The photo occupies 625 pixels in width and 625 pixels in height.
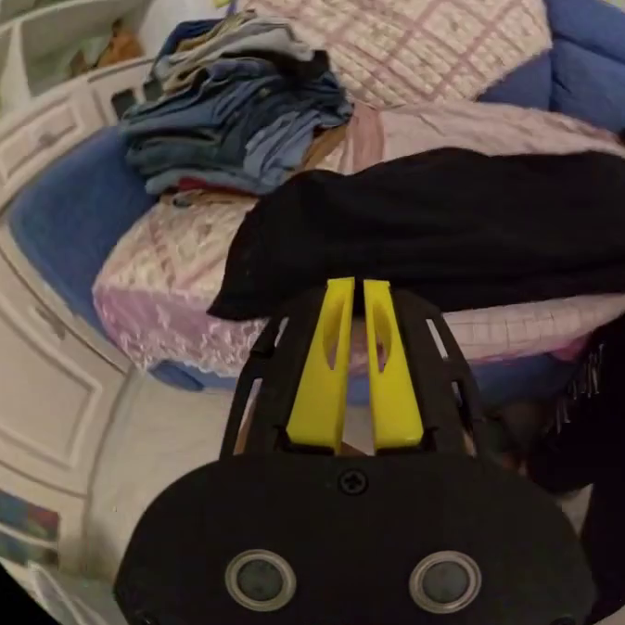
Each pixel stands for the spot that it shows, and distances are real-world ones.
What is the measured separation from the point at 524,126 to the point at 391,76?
0.513 m

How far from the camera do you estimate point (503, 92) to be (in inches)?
22.25

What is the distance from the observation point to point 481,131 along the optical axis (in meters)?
0.565

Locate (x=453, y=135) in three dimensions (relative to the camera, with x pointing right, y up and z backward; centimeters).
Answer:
(39.7, 51.4, -57.3)

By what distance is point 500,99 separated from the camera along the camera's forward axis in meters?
0.590

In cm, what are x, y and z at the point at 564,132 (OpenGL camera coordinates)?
(91.0, 65.9, -50.7)

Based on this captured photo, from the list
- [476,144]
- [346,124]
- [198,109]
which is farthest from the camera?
[346,124]

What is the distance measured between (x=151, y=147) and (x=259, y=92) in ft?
0.932

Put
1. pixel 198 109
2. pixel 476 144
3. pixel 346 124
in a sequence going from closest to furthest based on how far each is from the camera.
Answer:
pixel 198 109
pixel 476 144
pixel 346 124

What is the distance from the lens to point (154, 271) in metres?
0.567

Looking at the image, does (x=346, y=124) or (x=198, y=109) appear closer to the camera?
(x=198, y=109)

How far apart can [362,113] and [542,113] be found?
752mm

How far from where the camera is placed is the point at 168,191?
0.643 metres

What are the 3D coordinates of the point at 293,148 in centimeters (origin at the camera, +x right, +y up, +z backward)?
(-6.1, 40.3, -57.6)

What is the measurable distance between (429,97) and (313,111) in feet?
1.540

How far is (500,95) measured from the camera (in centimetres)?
57.7

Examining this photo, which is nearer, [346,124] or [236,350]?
[236,350]

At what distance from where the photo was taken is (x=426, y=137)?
1.940ft

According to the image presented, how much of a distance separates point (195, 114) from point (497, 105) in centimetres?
100.6

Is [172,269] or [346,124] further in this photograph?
[346,124]

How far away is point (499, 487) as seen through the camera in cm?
4.2

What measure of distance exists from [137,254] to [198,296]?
0.990 ft

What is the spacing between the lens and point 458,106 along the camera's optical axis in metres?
0.634
